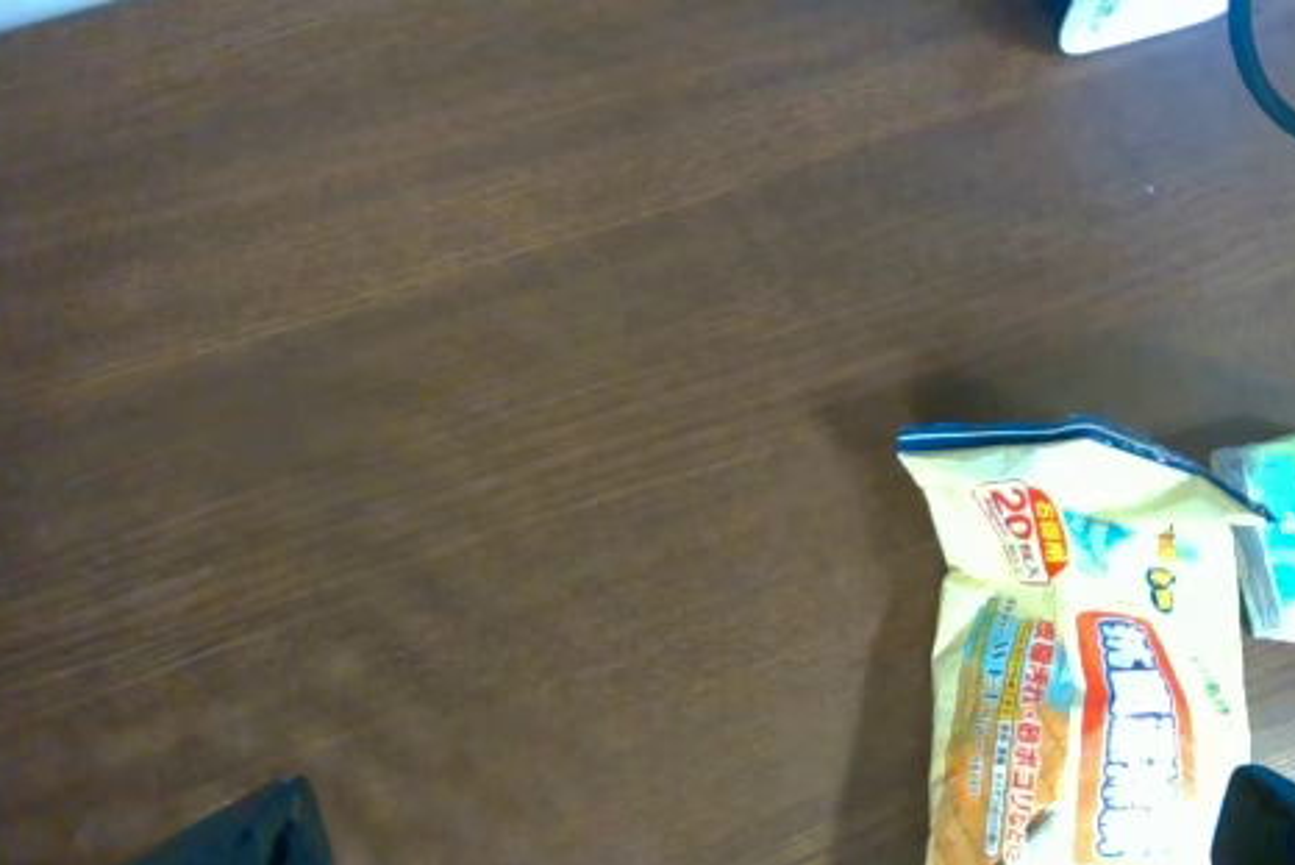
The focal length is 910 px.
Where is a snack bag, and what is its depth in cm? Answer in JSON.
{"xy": [1093, 738], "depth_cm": 29.3}
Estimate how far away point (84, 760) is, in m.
0.32
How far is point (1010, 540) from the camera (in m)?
0.32
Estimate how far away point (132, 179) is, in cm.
34.6
